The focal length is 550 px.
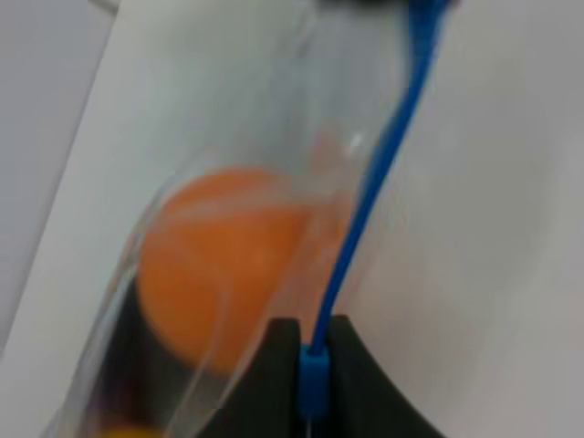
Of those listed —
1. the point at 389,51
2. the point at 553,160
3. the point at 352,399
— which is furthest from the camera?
the point at 389,51

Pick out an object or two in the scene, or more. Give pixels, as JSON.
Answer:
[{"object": "clear bag", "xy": [275, 137]}, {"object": "strip", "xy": [365, 202]}]

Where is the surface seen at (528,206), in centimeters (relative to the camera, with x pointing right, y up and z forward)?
(9.3, 0.6, 22.5)

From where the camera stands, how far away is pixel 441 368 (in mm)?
232

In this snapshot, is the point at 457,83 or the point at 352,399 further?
the point at 457,83

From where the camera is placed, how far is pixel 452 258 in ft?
0.786

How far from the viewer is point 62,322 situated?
395 millimetres

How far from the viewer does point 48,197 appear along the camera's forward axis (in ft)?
1.447

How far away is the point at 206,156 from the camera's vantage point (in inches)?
14.06

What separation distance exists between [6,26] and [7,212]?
145mm

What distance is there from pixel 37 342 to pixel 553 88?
1.213 ft

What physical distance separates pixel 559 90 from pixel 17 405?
0.395 meters

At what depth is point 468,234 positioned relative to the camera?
0.780 ft

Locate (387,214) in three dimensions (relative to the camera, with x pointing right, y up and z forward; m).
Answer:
(0.043, 0.004, 0.265)

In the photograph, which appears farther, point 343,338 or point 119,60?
point 119,60

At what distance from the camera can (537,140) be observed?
0.230m

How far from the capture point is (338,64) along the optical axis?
0.317 m

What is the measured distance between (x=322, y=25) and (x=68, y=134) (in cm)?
23.0
